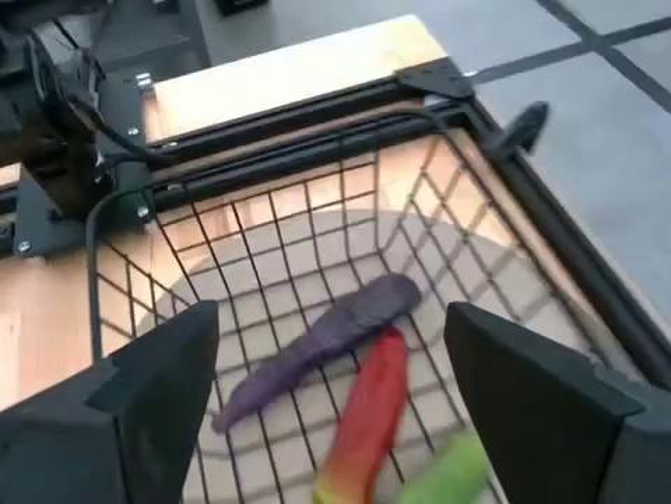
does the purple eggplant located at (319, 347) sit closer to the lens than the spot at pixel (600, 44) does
Yes.
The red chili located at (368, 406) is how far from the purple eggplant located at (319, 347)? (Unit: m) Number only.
0.049
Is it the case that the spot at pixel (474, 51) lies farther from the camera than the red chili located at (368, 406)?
Yes.
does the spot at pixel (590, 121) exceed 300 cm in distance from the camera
No.
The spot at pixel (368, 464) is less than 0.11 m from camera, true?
No.
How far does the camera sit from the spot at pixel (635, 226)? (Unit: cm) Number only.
133.8
